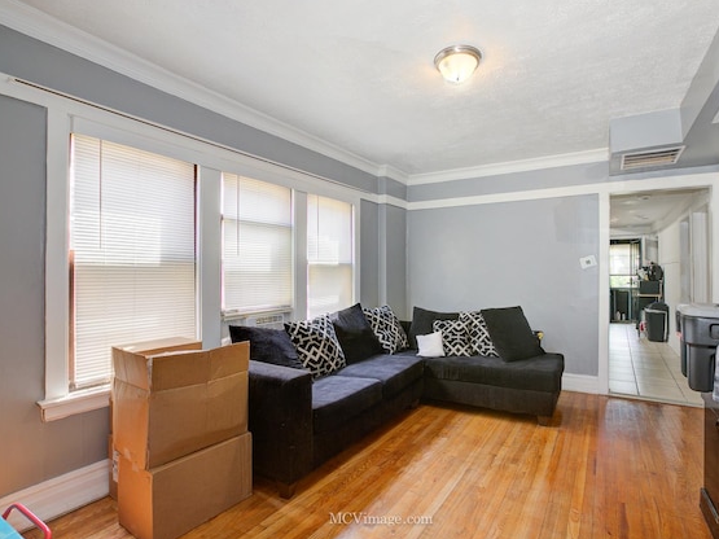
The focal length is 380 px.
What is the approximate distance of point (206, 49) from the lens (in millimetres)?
2264

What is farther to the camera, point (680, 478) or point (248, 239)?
point (248, 239)

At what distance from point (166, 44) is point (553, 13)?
6.88 feet

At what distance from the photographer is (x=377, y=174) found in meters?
4.70

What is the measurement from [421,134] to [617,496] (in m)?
3.08

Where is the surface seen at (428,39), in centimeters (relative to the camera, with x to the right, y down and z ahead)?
(38, -126, 207)

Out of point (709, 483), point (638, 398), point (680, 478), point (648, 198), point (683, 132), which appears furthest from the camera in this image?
point (648, 198)

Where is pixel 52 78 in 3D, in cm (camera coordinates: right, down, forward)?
(-161, -101, 210)

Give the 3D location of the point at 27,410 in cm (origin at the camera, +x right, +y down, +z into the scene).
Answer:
(-167, 71, 201)

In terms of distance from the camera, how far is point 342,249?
13.9 feet

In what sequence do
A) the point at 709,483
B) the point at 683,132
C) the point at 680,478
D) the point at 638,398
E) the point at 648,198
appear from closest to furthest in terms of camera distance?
the point at 709,483 < the point at 680,478 < the point at 683,132 < the point at 638,398 < the point at 648,198

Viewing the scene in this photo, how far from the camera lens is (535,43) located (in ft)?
6.78

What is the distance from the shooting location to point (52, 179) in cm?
209

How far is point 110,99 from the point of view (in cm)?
232

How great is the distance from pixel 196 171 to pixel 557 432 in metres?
3.42

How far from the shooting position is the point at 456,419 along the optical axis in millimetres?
3293

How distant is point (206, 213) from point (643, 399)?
14.4 ft

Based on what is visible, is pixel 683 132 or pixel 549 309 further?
pixel 549 309

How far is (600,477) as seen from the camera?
2.26 meters

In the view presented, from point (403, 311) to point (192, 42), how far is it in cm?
373

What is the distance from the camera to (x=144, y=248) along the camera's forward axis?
2.51 metres

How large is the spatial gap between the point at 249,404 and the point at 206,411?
1.21 feet
